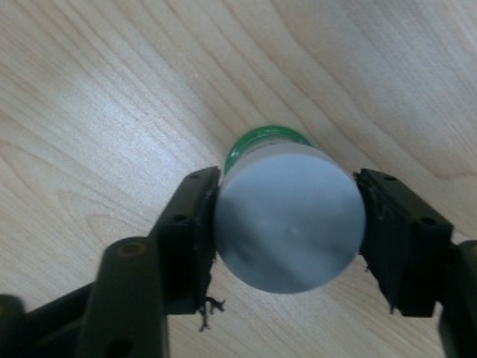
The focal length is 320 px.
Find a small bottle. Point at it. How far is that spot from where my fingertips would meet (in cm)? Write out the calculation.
Where the fingertips would meet: at (281, 203), depth ≈ 11.2 cm
Small bottle: at (286, 217), depth ≈ 8.4 cm
Forward = object depth − fingertip depth = 8.4 − 11.2 = -2.8 cm
Right of the fingertips ≈ -0.1 cm
Down from the fingertips ≈ 0.1 cm
Distance = √(forward² + right² + down²) = √((-2.8)² + (-0.1)² + 0.1²) = 2.8 cm
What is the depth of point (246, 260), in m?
0.087
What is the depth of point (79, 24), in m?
0.114
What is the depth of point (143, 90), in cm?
12.2
